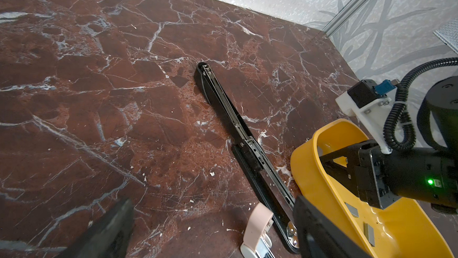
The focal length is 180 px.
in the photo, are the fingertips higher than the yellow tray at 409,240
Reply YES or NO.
YES
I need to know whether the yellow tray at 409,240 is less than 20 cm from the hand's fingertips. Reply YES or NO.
NO
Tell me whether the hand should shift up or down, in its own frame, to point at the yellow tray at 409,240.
down
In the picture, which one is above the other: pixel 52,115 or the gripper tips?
pixel 52,115
